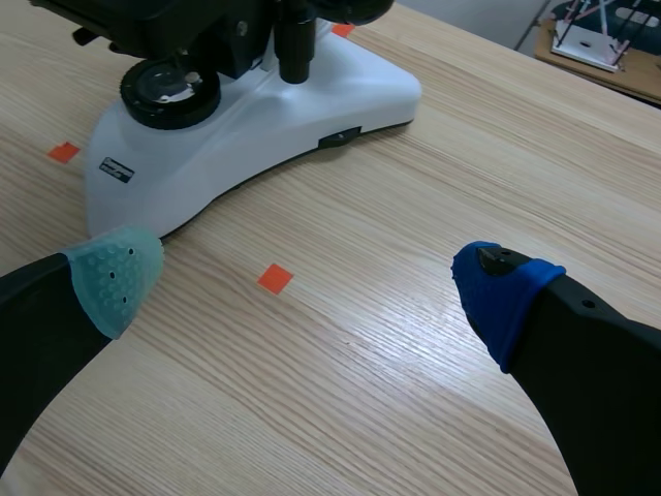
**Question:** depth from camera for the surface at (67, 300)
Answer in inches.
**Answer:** About 3.4 inches

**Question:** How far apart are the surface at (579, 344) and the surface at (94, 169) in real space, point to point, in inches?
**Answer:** About 11.4 inches

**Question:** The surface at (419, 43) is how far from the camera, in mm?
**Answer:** About 471 millimetres

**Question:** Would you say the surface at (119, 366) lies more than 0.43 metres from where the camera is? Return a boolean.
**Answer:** False

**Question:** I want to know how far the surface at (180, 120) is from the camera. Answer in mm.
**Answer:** About 258 millimetres

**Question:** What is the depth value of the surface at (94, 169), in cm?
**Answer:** About 26.6 centimetres

